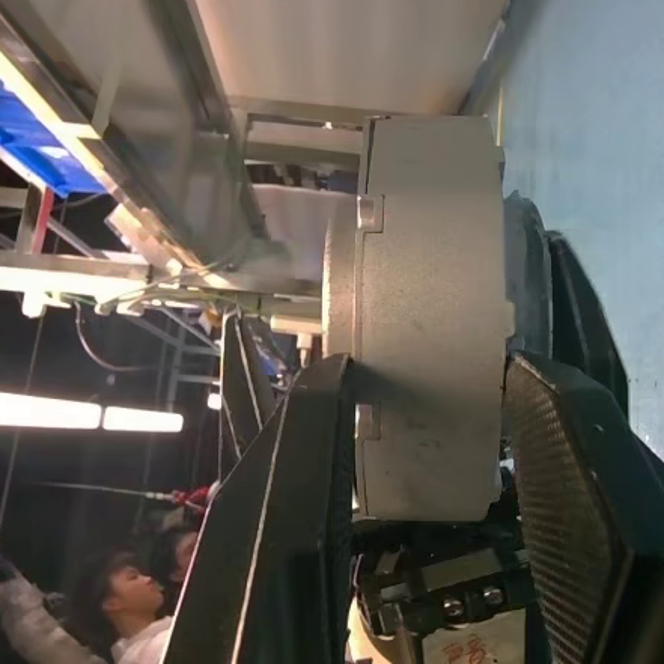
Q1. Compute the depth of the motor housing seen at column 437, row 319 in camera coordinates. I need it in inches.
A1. Roughly 3.9 in from the viewpoint.

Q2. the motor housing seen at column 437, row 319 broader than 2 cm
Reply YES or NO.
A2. YES.

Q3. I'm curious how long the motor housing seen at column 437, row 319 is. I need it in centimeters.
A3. I make the motor housing seen at column 437, row 319 about 7.6 cm.

